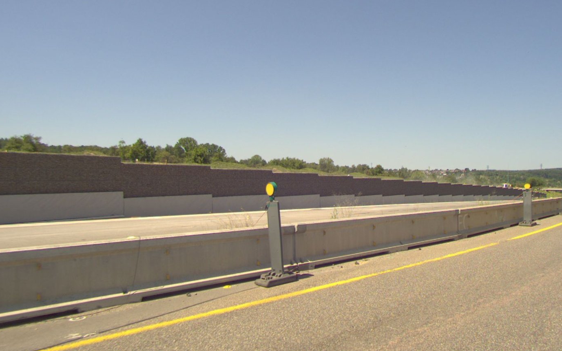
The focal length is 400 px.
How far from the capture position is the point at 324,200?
59.8m

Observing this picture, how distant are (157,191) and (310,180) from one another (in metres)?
24.3

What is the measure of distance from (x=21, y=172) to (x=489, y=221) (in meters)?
31.9

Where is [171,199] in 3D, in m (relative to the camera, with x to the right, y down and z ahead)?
(-10.74, 2.28, 40.21)

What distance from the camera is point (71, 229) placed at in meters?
24.2

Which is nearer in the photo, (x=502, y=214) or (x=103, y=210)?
(x=502, y=214)

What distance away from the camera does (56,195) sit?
3248 centimetres

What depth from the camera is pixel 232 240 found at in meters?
6.25

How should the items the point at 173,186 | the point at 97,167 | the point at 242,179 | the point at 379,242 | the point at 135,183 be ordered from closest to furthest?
the point at 379,242 → the point at 97,167 → the point at 135,183 → the point at 173,186 → the point at 242,179

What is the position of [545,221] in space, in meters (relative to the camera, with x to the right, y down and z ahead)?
(10.48, 1.74, 15.55)

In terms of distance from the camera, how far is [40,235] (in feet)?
70.1

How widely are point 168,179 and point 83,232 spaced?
59.7 feet

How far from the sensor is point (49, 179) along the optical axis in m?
32.4

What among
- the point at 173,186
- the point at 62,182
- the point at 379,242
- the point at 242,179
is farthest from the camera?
the point at 242,179

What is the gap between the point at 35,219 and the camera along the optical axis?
3140 centimetres

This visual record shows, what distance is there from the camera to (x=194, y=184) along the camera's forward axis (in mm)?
42654

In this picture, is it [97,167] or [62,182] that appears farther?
[97,167]

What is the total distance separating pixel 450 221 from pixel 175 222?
2233 cm

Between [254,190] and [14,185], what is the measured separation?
2480 centimetres

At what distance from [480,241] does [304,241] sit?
5.62 m

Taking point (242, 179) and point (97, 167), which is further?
point (242, 179)

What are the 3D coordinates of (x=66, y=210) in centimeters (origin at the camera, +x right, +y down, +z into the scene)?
(-1706, 269, 3301)

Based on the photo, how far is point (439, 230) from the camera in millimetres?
10092
